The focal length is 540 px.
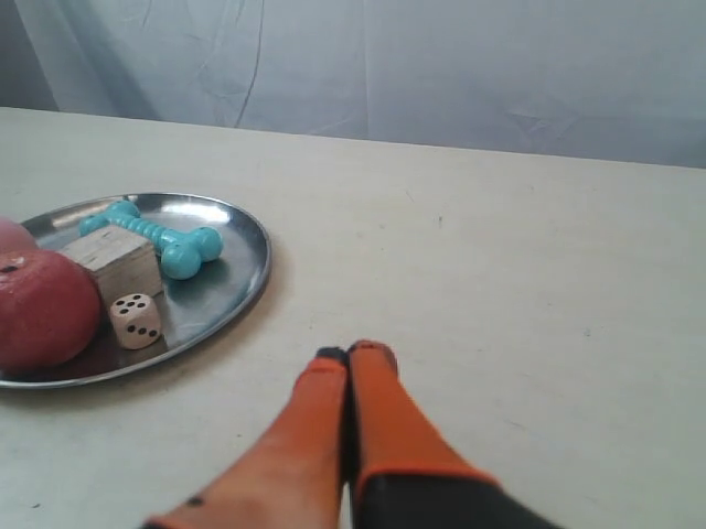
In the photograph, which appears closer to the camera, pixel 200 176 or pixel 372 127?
pixel 200 176

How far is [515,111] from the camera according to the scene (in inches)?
28.63

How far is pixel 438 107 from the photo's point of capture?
2.508 ft

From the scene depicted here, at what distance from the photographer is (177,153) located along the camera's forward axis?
696mm

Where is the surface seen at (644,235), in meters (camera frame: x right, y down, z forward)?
(0.263, -0.007, 0.491)

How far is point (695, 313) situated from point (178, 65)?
0.803 m

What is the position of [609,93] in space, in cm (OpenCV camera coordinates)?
(31.5, -18.4, 67.0)

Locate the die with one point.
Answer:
[135, 320]

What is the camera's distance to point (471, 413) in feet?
1.082

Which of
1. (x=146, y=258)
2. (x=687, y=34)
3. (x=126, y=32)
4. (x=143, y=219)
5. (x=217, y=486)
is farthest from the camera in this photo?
(x=126, y=32)

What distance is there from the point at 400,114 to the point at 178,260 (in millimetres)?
457

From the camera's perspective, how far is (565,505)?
0.279m

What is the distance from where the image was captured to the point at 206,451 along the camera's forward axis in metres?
0.313

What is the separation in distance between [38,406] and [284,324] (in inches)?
6.48

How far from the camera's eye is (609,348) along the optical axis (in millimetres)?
373

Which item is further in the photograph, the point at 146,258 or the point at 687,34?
the point at 687,34

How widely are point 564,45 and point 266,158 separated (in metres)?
0.385

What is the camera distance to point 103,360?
37.5 cm
